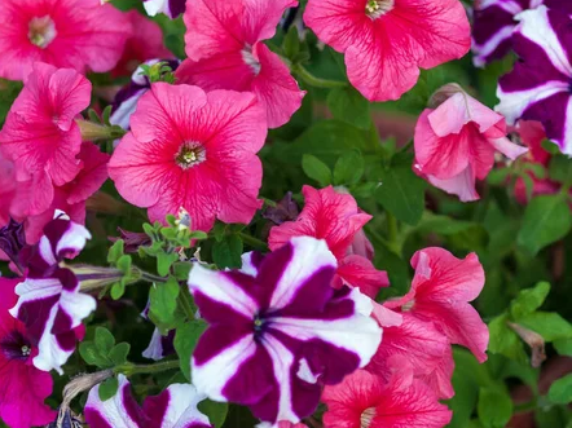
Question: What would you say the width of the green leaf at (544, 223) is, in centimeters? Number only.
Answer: 2.1

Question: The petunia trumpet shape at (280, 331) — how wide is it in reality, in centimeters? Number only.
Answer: 6.8

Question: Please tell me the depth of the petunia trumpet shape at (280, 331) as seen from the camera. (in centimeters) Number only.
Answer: 53.0

